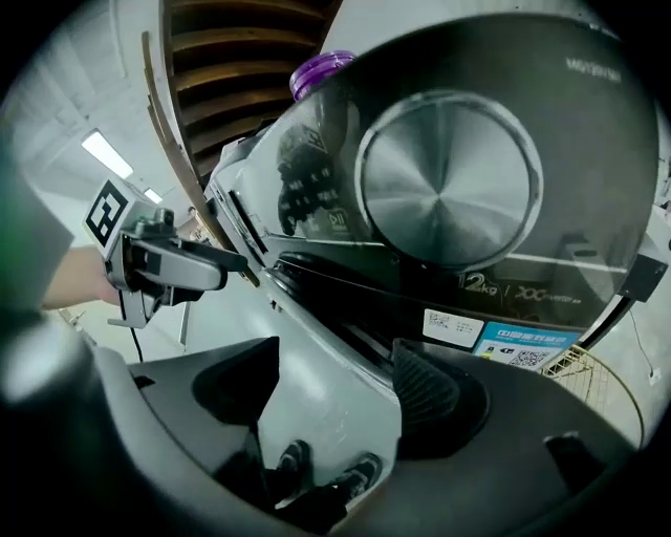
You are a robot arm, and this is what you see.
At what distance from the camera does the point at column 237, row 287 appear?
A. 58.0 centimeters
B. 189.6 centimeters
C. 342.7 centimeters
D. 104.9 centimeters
B.
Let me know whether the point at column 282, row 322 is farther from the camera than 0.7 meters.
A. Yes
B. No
A.
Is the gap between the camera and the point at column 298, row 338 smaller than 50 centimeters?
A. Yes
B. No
B.
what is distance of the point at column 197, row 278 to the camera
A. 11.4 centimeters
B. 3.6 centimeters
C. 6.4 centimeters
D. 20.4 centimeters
A.
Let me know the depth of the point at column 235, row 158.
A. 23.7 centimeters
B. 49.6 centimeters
B.
